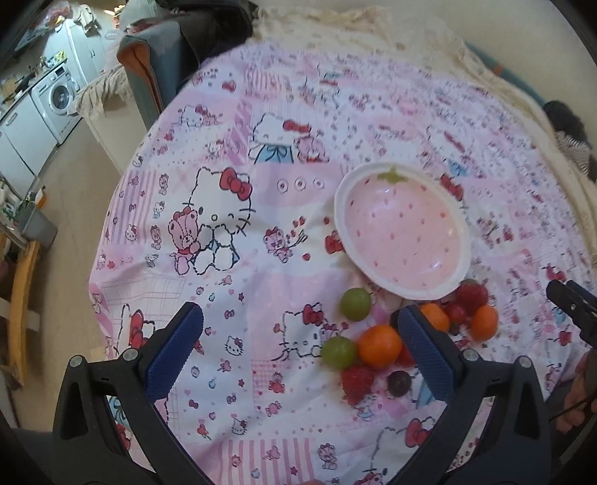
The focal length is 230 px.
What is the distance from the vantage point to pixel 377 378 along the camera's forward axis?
17.7 centimetres

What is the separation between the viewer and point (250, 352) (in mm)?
186

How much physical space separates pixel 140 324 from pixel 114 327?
6.6 centimetres

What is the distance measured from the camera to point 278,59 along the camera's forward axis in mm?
481

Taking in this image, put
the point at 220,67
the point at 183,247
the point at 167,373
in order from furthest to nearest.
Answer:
1. the point at 220,67
2. the point at 183,247
3. the point at 167,373

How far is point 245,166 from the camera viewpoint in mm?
271

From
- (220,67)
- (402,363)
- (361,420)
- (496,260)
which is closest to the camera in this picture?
(361,420)

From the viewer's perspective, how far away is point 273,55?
1.571 feet

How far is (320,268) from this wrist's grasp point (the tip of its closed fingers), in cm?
10.7

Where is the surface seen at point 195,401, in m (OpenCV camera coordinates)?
(-0.092, 0.144, 0.151)

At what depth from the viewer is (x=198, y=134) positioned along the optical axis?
11.03 inches

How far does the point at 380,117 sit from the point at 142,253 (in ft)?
1.499

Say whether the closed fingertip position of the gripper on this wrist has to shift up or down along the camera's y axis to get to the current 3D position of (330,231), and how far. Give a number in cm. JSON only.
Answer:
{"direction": "up", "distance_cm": 4.4}

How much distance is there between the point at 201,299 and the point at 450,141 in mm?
497

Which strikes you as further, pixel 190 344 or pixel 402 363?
pixel 402 363

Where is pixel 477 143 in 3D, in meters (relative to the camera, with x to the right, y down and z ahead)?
(0.410, -0.220, 0.378)

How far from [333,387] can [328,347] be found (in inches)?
1.68

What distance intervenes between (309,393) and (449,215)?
291 millimetres

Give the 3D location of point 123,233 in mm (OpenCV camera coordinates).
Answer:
(-214, -7, 218)

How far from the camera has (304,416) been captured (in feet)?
0.528

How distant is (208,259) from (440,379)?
227mm

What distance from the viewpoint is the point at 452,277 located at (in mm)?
232

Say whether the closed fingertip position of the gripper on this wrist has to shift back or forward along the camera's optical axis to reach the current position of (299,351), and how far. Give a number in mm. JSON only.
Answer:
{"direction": "forward", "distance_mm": 64}

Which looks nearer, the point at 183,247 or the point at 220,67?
the point at 183,247

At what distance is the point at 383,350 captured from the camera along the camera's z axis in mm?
175

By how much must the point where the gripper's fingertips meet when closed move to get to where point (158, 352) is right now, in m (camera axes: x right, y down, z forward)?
(-0.051, 0.007, -0.066)
